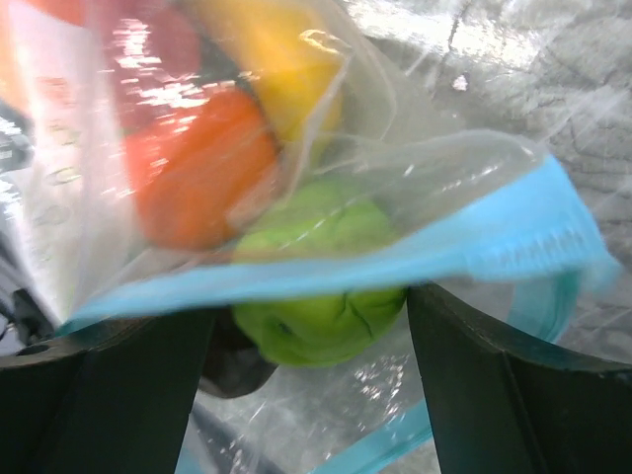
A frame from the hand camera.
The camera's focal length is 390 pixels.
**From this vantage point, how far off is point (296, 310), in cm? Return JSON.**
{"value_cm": 13.7}

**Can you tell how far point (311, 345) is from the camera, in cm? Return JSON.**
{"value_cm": 14.3}

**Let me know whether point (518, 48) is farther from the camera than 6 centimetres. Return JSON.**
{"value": true}

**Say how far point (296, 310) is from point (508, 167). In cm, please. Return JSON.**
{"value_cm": 9.2}

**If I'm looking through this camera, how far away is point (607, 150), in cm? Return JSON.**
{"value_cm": 12.5}

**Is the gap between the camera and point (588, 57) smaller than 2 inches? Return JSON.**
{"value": false}

